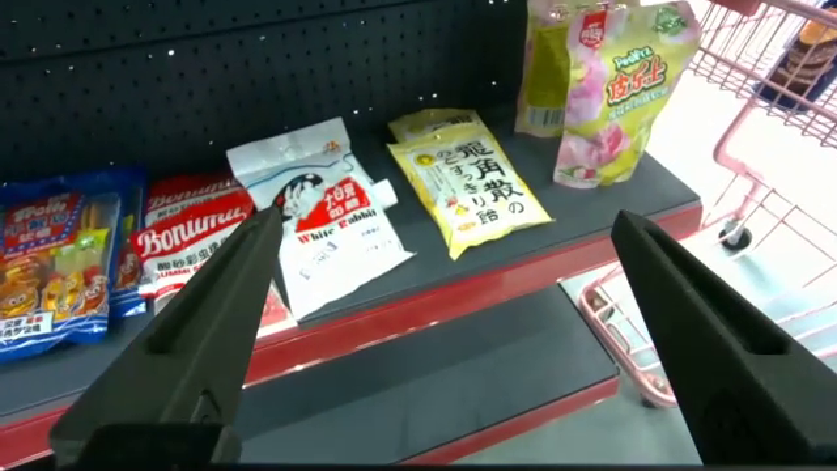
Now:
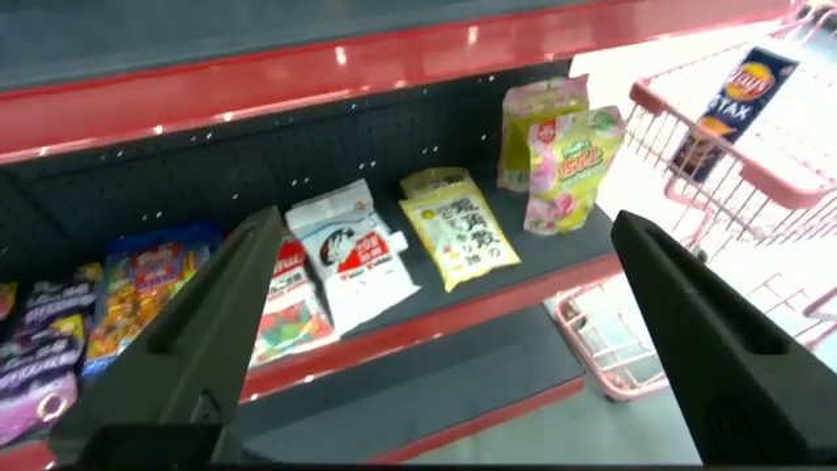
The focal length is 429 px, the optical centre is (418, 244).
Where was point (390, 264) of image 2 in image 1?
[371, 221]
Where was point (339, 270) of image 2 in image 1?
[298, 228]
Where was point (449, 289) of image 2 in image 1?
[454, 256]
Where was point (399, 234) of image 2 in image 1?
[385, 184]
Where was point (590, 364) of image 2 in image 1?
[626, 362]
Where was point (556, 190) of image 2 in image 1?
[602, 119]
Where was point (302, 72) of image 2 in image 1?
out of view
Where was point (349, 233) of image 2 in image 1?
[316, 180]
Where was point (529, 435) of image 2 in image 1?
[550, 449]
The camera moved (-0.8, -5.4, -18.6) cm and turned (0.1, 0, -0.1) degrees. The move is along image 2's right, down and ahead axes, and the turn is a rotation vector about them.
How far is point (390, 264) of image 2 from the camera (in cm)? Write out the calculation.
Same point in image 1: (371, 221)
Lens distortion: small
Without the rotation = (371, 221) rotated by (-0.1, 0, 0.1) degrees = (371, 222)
Disparity in y = 222 - 264 = -42 px
Pixels from centre = 222 - 244 = -22 px
Depth = (focal length * move down - pixels from centre * move ahead) / disparity = (429 * (-5.4) - (-22) * (-18.6)) / (-42) = (-2316.6 - 409.2) / (-42) = -2725.8 / (-42) = 64.9 cm
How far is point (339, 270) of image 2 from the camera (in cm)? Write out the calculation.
Same point in image 1: (298, 228)
Lens distortion: small
Without the rotation = (298, 228) rotated by (-0.1, 0, 0.1) degrees = (298, 229)
Disparity in x = 298 - 339 = -41 px
Pixels from centre = 298 - 418 = -120 px
Depth = (focal length * move right - pixels from centre * move ahead) / disparity = (429 * (-0.8) - (-120) * (-18.6)) / (-41) = (-343.2 - 2232) / (-41) = -2575.2 / (-41) = 62.8 cm
